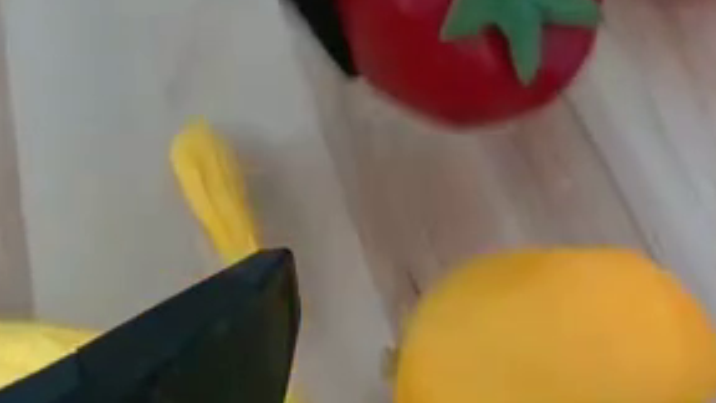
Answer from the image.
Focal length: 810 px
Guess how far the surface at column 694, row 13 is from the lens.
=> approx. 10.3 in
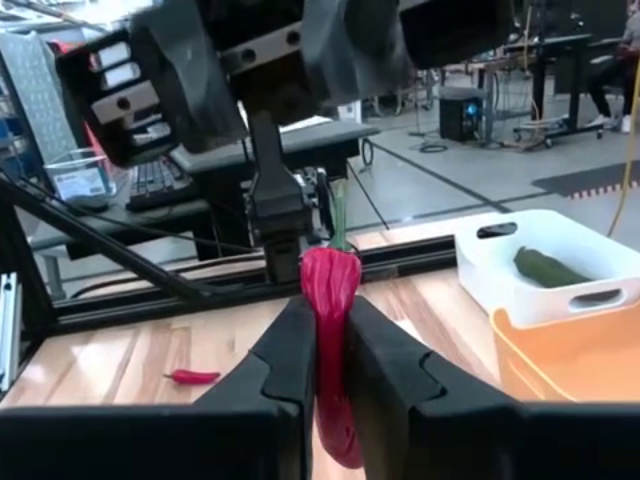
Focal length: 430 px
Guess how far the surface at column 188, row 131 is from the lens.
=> approx. 7.4 in
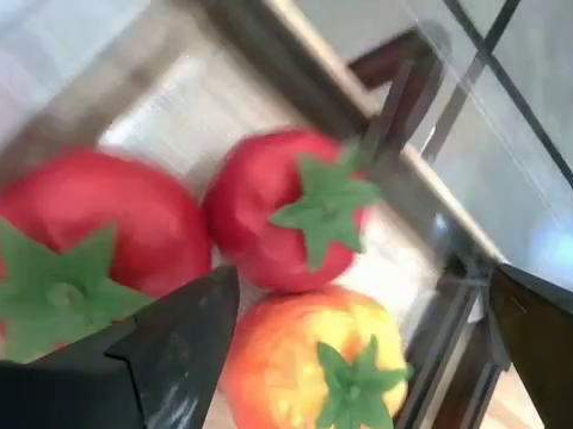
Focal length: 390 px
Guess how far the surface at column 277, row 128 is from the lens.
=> approx. 8.0 in
